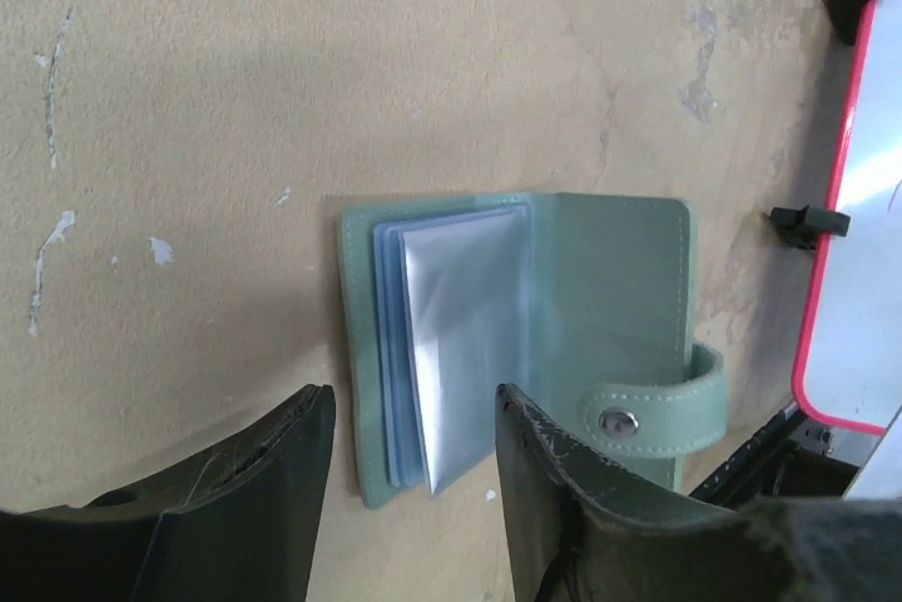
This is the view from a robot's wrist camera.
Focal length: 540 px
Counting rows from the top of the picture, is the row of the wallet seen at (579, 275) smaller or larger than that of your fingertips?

Smaller

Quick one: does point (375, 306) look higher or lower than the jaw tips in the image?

Higher

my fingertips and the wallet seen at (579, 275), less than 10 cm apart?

Yes

